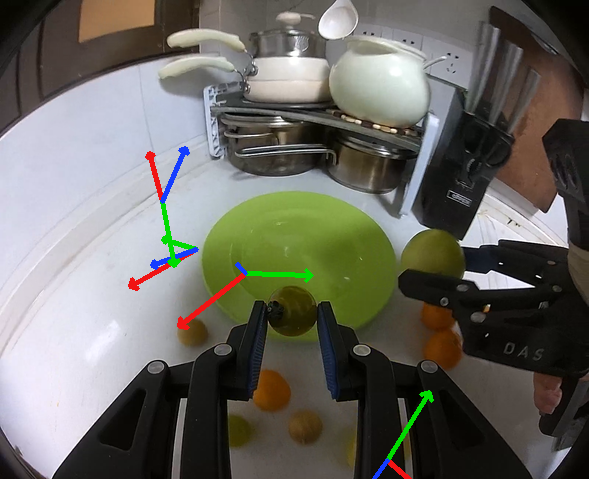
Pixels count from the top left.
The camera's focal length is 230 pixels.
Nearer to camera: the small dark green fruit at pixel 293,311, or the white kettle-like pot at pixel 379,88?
The small dark green fruit.
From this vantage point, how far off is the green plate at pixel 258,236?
0.282 m.
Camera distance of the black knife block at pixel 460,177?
0.251 m.
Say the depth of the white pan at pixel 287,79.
0.286 m.
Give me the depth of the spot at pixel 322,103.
0.319 m.
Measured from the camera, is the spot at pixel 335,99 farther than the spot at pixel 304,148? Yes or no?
No.
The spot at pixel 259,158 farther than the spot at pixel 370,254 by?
0.111 m.
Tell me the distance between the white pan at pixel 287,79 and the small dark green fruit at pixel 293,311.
0.349 m.
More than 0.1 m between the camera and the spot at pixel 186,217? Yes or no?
Yes.
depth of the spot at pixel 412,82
0.200 m.
